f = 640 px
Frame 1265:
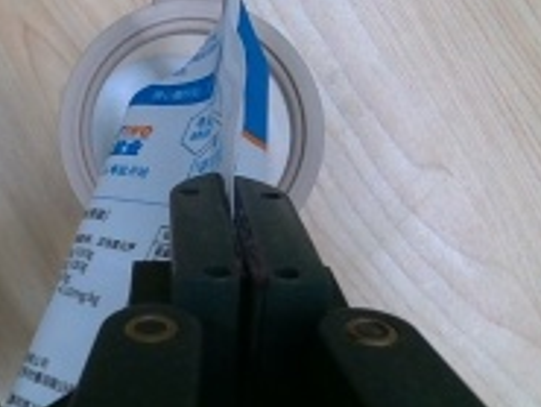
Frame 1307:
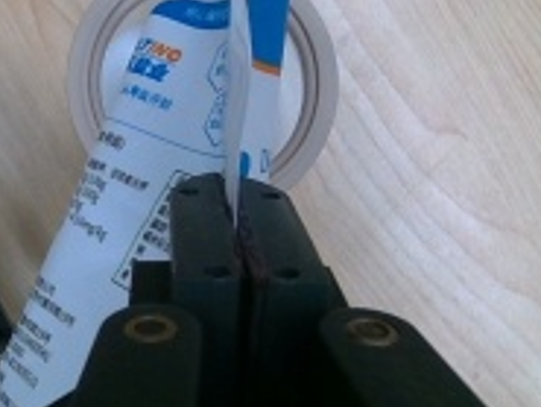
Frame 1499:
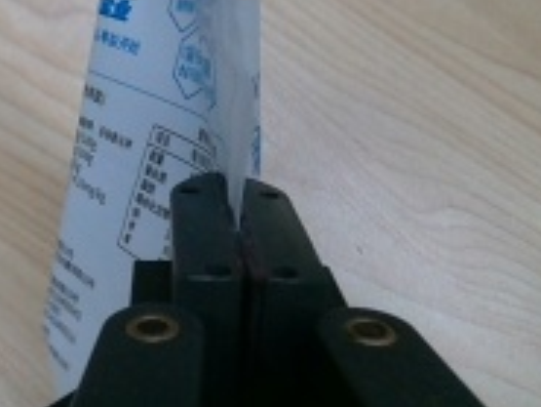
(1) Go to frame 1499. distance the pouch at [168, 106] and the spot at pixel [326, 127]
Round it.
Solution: approx 12 centimeters
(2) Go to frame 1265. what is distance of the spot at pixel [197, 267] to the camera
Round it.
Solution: Close to 8 centimeters.
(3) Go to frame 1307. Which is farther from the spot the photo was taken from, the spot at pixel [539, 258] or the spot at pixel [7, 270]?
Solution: The spot at pixel [539, 258], I'd say.
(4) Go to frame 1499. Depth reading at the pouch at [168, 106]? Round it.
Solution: 13 centimeters or so.
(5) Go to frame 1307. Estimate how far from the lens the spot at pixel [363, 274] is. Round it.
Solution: 29 centimeters or so.
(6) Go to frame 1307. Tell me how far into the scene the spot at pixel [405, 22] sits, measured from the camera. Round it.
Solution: It's roughly 29 centimeters from the lens.
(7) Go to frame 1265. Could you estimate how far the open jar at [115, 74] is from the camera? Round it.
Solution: Roughly 18 centimeters from the viewpoint.
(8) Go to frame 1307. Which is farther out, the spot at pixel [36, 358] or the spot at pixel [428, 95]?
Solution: The spot at pixel [428, 95] is deeper.
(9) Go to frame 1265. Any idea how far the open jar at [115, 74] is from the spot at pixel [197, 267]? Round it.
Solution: About 11 centimeters apart.
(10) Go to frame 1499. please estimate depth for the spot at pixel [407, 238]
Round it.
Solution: 24 centimeters or so.
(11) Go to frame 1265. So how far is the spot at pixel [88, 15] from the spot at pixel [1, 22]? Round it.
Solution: About 4 centimeters.
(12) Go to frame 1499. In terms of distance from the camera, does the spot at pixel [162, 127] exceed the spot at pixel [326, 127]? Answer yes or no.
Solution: no
